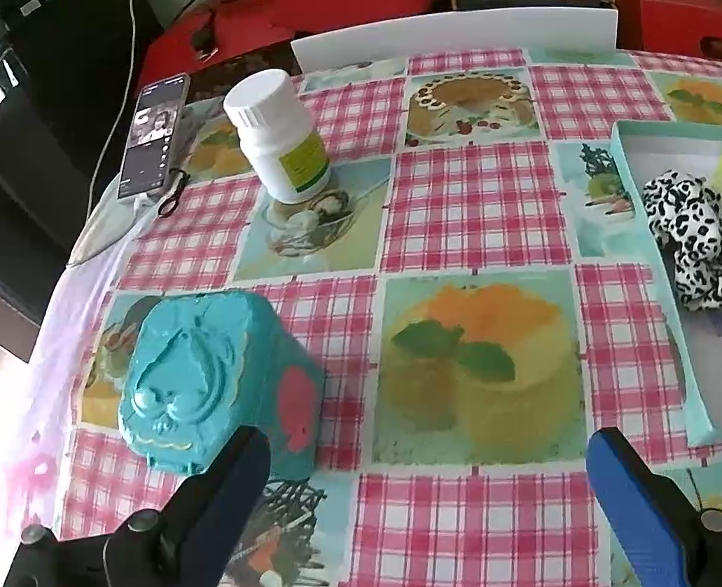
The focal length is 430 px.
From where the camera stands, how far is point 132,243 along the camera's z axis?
14.95 inches

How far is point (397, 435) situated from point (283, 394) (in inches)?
2.67

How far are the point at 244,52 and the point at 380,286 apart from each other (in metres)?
0.454

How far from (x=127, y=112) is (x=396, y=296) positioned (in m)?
0.589

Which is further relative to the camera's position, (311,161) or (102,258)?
(102,258)

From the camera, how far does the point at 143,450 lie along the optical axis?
0.165 metres

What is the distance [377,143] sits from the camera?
1.168 feet

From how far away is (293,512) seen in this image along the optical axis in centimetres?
21.1

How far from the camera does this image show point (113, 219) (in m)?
0.425

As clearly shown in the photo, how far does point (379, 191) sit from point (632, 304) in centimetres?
19.8

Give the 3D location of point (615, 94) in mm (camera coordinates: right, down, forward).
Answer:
(226, -188, 314)

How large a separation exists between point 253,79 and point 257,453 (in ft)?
0.886

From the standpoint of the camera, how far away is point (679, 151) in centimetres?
25.4

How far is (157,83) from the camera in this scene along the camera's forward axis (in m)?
0.453

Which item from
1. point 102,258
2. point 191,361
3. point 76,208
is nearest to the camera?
point 191,361

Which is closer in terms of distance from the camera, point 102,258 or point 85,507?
point 85,507

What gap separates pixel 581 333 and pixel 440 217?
0.410 ft

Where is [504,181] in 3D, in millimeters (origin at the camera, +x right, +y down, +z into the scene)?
(102, -83, 292)

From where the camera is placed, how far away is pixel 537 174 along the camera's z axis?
0.939ft

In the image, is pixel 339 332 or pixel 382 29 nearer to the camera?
pixel 339 332

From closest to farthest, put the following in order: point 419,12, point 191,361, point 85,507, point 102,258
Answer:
1. point 191,361
2. point 85,507
3. point 102,258
4. point 419,12

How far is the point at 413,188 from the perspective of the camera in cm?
31.4

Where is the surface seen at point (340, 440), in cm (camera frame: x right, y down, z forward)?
(-1.3, 8.0, 22.6)
